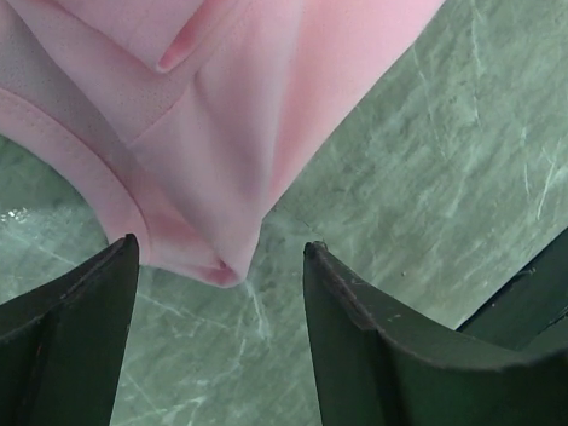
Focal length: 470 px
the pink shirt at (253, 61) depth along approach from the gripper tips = 1.6 in
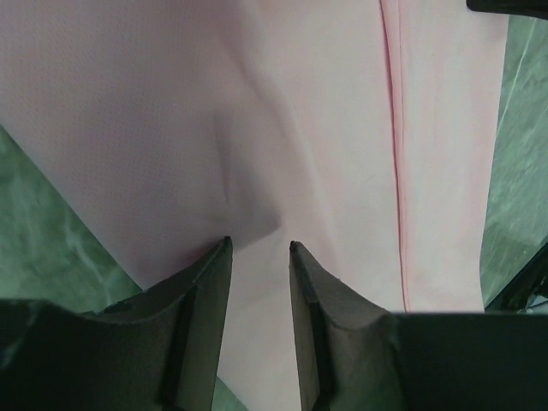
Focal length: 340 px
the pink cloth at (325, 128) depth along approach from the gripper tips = 1.9 in
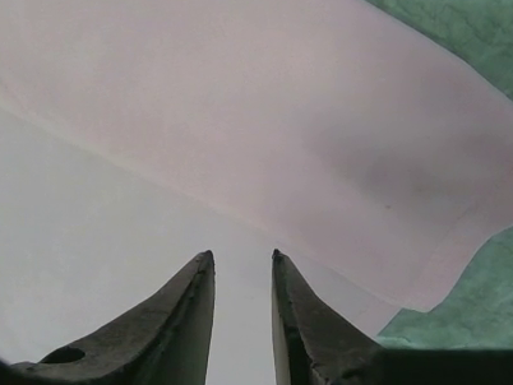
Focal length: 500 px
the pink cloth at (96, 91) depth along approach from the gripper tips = 3.2 in
